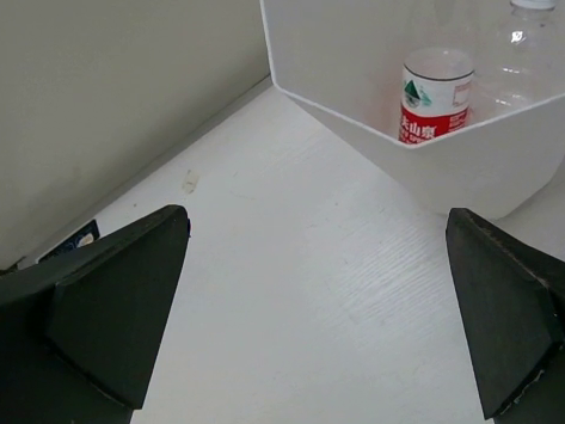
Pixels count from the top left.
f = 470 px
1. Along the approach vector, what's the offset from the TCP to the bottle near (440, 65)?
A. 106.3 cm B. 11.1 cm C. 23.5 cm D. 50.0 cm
C.
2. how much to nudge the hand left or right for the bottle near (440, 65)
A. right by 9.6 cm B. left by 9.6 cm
A.
